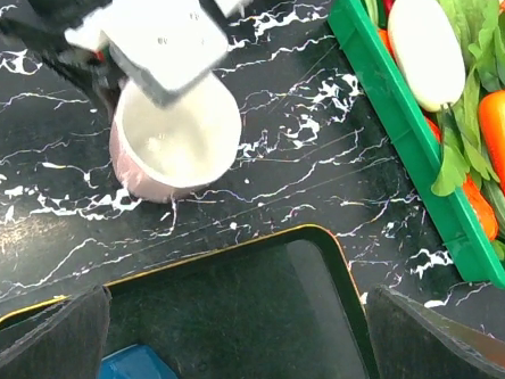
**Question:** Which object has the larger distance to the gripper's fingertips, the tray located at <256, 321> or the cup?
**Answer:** the tray

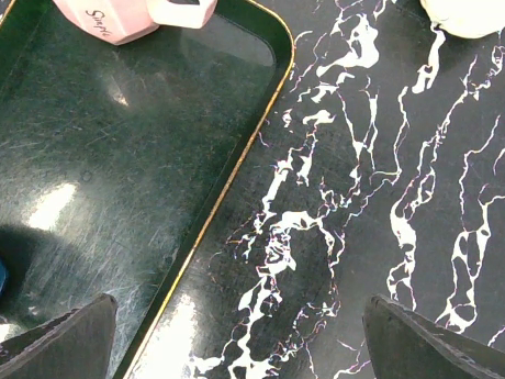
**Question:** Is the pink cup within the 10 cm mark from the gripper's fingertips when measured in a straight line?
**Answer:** no

